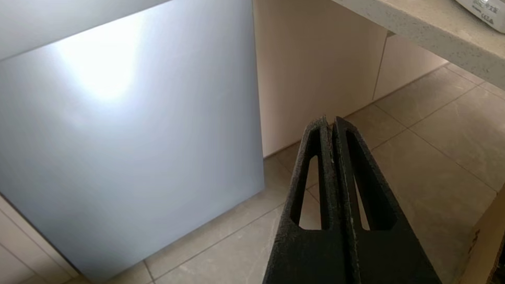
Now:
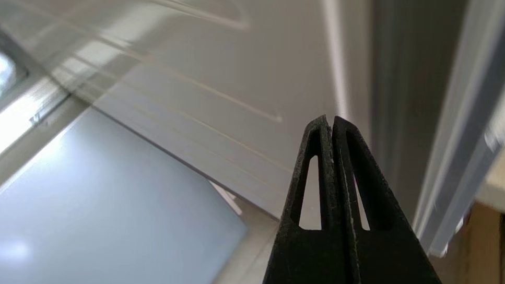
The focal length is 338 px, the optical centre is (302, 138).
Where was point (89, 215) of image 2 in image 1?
[183, 71]
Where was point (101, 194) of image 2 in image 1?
[199, 60]
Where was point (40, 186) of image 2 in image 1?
[171, 22]
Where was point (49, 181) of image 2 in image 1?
[178, 23]
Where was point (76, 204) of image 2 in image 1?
[182, 55]
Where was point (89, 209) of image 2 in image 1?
[186, 66]
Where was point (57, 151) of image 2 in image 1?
[194, 3]
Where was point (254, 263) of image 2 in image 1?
[265, 214]
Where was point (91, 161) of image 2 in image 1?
[208, 28]
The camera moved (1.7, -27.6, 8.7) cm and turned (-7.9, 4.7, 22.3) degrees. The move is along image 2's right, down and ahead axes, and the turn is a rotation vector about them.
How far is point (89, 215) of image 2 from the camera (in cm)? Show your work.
In image 1: (183, 71)
Lens distortion: small
Corrected for the turn = (183, 71) rotated by (7.9, -4.7, -22.3) degrees = (120, 79)
Parallax in y = 79 − 215 = -136 px
Pixels from centre = 79 − 138 = -59 px
Depth = (focal length × move down − pixels from centre × move ahead) / parallax = (338 × (-27.6) − (-59) × 8.7) / (-136) = (-9328.8 − (-513.3)) / (-136) = -8815.5 / (-136) = 64.8 cm
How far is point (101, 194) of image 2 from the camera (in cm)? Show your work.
In image 1: (199, 60)
Lens distortion: small
Corrected for the turn = (199, 60) rotated by (7.9, -4.7, -22.3) degrees = (131, 61)
Parallax in y = 61 − 194 = -133 px
Pixels from centre = 61 − 138 = -77 px
Depth = (focal length × move down − pixels from centre × move ahead) / parallax = (338 × (-27.6) − (-77) × 8.7) / (-133) = (-9328.8 − (-669.9)) / (-133) = -8658.9 / (-133) = 65.1 cm
